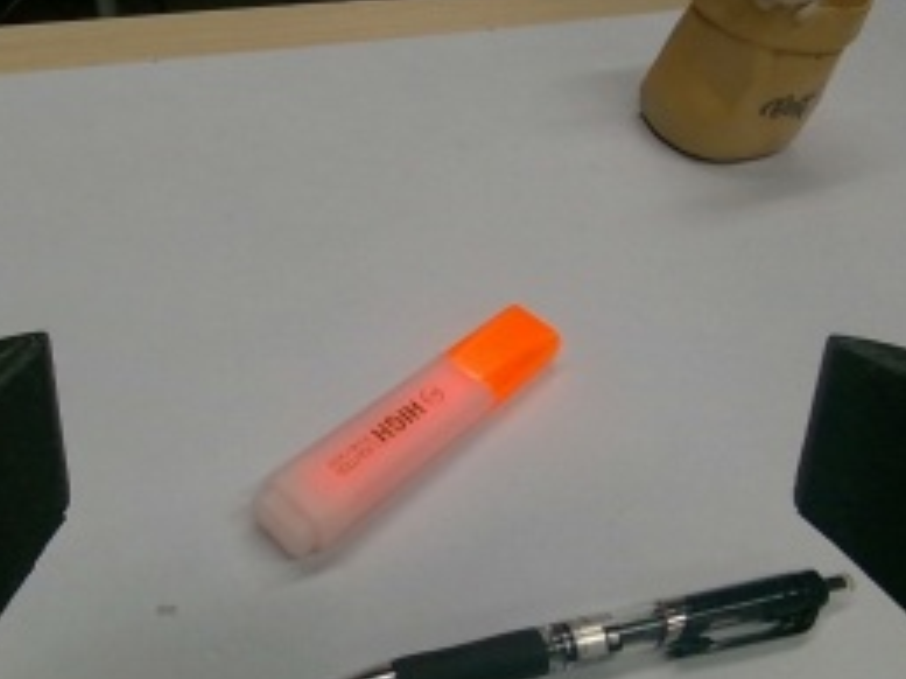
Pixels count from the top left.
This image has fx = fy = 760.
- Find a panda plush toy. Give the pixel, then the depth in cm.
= can't see any panda plush toy
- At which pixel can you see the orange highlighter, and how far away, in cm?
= column 411, row 435, 22.1cm
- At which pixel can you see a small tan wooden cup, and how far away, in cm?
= column 750, row 54, 34.1cm
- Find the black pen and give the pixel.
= column 592, row 635
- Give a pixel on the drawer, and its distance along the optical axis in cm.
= no drawer in this image
